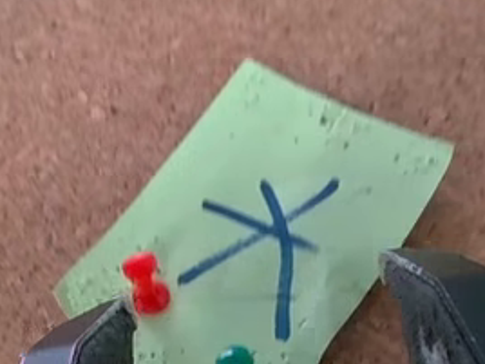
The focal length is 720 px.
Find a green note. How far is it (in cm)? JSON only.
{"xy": [274, 210], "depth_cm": 15.5}
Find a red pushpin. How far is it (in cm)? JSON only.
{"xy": [152, 296], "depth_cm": 14.5}
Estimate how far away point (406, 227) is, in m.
0.15
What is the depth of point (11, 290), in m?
0.15
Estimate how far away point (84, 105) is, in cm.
17.6
